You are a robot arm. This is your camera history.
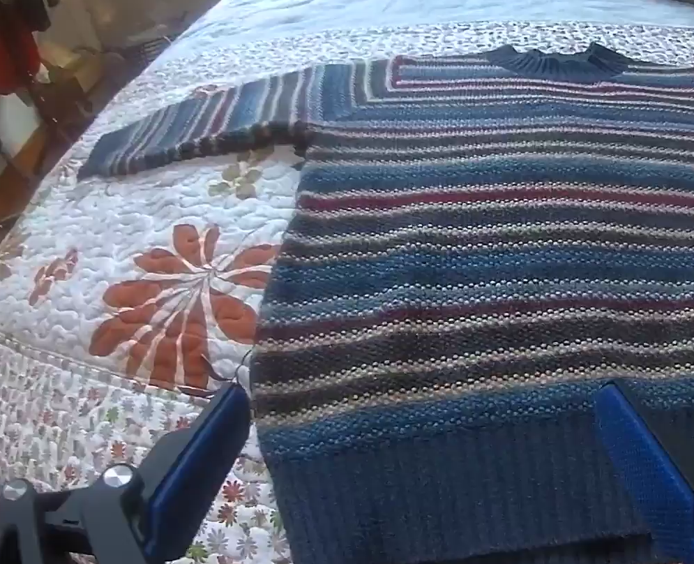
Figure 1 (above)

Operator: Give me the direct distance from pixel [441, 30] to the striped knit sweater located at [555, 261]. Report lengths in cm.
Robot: around 50.8 centimeters
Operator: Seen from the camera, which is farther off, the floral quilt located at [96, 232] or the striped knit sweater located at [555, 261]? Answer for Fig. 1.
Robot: the floral quilt
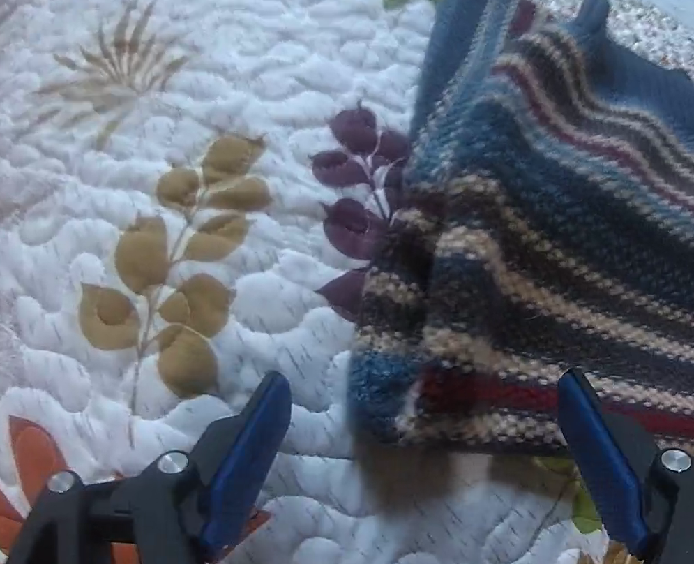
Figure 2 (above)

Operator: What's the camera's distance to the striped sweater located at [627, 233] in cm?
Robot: around 13.8 centimeters
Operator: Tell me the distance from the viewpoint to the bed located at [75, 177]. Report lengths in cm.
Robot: around 14.1 centimeters
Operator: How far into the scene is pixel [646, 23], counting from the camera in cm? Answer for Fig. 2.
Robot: around 27.5 centimeters
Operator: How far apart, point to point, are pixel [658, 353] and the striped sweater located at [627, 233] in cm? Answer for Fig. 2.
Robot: around 5.2 centimeters
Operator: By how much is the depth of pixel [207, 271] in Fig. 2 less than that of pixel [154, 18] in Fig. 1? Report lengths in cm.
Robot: 173.7 centimeters
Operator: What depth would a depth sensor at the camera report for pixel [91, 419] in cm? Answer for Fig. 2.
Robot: around 11.6 centimeters
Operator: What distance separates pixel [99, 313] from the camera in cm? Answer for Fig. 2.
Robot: around 12.7 centimeters
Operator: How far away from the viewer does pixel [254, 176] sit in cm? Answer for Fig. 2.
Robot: around 15.2 centimeters
